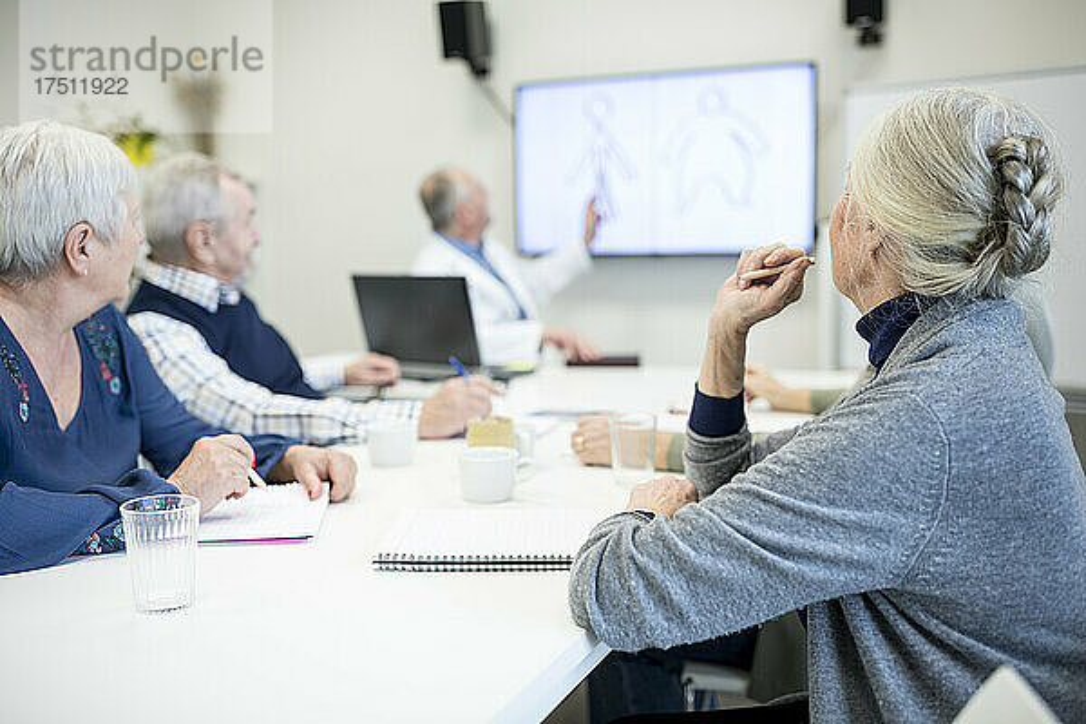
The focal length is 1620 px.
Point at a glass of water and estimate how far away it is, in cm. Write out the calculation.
Location: (161, 551)
Edge pixels: (161, 495), (163, 610)
Apparent size = √((163 - 161)² + (610 - 495)²) = 115 px
Physical size ≈ 12.7 cm
Distance from the camera = focal length · physical size / apparent size = 1620 · 12.7 / 115 = 178.9 cm
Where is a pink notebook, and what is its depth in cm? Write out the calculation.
Location: (265, 516)
Edge pixels: (200, 527), (326, 507)
Apparent size = √((326 - 200)² + (527 - 507)²) = 128 px
Physical size ≈ 16.4 cm
Distance from the camera = focal length · physical size / apparent size = 1620 · 16.4 / 128 = 207.6 cm
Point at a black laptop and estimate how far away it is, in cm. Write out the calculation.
Location: (420, 324)
Edge pixels: (353, 279), (509, 375)
Apparent size = √((509 - 353)² + (375 - 279)²) = 183 px
Physical size ≈ 38.5 cm
Distance from the camera = focal length · physical size / apparent size = 1620 · 38.5 / 183 = 340.8 cm
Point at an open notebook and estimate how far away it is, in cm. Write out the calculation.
Location: (484, 540)
Edge pixels: (379, 549), (603, 516)
Apparent size = √((603 - 379)² + (549 - 516)²) = 226 px
Physical size ≈ 27.5 cm
Distance from the camera = focal length · physical size / apparent size = 1620 · 27.5 / 226 = 197.1 cm
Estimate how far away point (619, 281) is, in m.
5.019
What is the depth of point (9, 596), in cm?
180.7
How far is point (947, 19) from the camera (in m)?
4.441
